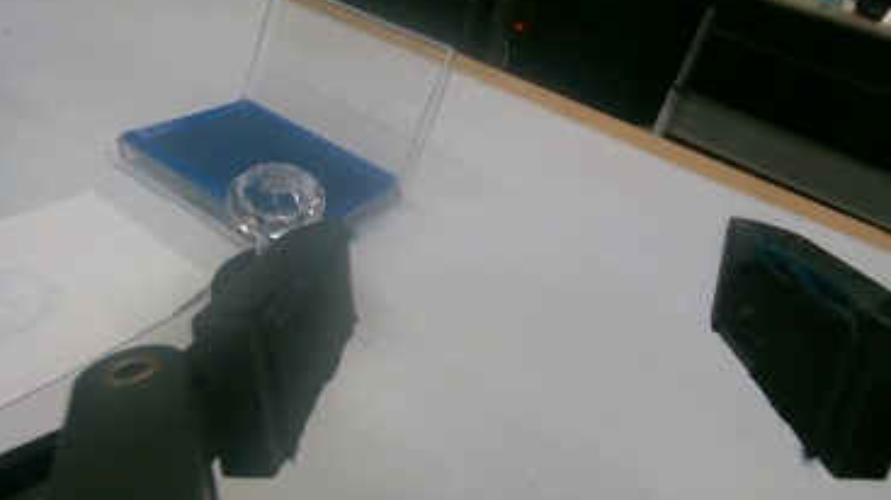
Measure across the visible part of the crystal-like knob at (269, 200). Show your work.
Physical size ≈ 3.3 cm
Edges: (230, 218), (314, 180)
Apparent size = √((314 - 230)² + (218 - 180)²) = 92 px
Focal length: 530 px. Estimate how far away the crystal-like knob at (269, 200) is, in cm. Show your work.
Distance = focal length × physical size / apparent size = 530 × 3.3 / 92 = 19.0 cm
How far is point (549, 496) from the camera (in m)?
0.196
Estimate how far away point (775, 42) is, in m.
1.498
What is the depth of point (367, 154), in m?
0.330
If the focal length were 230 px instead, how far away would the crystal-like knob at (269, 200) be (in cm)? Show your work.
Distance = focal length × physical size / apparent size = 230 × 3.3 / 92 = 8.2 cm
